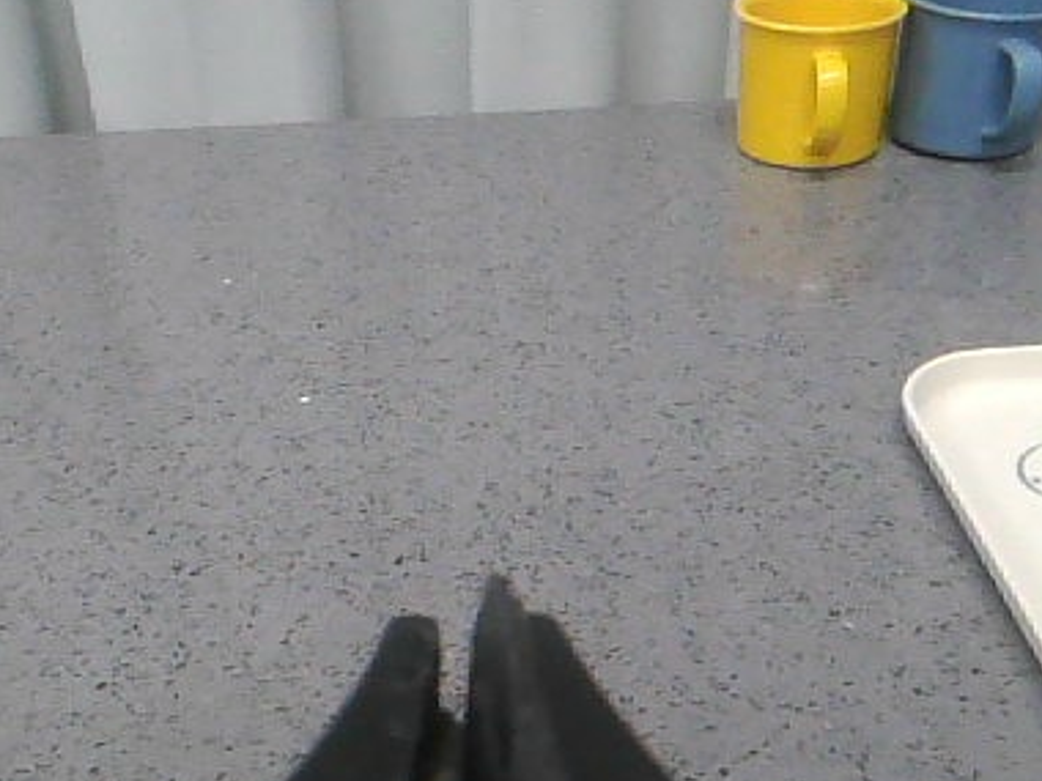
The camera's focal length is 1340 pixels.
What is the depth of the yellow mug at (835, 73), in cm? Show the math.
Actual span ≈ 6.6 cm
Edge pixels: (741, 73), (892, 73)
Span in pixels = 892 − 741 = 151 px
Depth = focal length × actual span / span in pixels = 1340 × 6.6 / 151 = 58.6 cm
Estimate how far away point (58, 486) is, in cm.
43.0
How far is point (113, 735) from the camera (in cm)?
33.7
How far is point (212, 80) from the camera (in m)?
0.697
